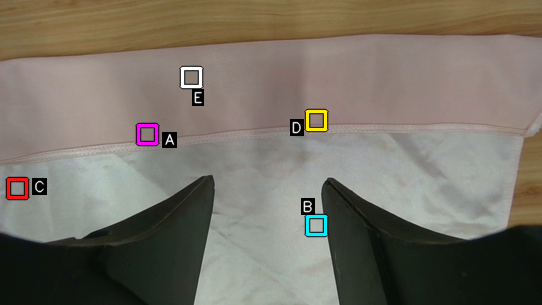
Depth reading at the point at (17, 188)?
232mm
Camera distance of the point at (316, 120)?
216mm
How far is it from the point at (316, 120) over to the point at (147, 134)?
136mm
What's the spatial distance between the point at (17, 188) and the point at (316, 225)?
260mm
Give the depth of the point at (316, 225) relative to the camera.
241mm
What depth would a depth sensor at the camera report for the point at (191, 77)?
207mm
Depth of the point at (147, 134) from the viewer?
219mm
